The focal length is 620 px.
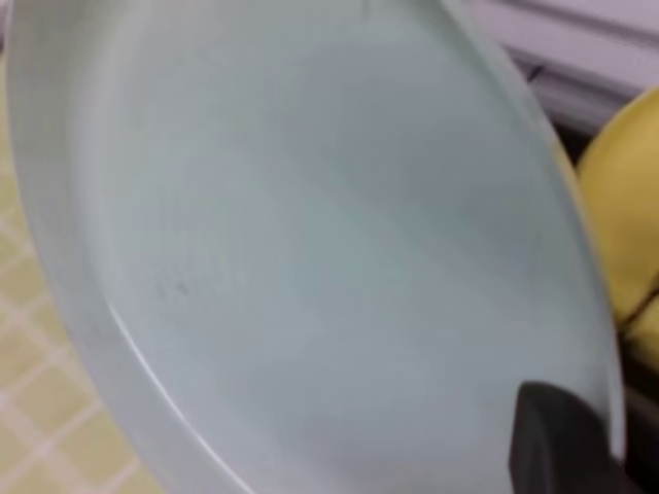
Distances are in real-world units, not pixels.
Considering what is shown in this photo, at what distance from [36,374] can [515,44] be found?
43.0 centimetres

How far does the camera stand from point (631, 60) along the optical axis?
1.493ft

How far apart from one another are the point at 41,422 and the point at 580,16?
1.499 ft

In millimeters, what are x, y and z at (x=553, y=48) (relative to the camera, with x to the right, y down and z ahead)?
(181, -167, 488)

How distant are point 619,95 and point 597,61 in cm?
3.1

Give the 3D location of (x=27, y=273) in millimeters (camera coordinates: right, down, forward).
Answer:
(-211, 6, 458)

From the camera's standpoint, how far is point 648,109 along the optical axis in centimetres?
27.1

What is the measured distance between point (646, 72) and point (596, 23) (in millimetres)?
50

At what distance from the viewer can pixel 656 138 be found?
27.0 cm

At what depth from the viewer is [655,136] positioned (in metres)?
0.270

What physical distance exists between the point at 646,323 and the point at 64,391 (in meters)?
0.335

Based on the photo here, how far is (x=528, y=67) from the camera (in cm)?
51.1

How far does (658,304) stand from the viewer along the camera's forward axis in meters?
0.309

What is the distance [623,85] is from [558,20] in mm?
69

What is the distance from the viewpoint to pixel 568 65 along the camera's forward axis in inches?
19.28

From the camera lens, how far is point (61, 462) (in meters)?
0.365

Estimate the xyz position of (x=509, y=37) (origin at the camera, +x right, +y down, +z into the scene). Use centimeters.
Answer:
(15.2, -18.2, 50.4)

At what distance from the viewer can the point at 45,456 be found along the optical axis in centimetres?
36.8
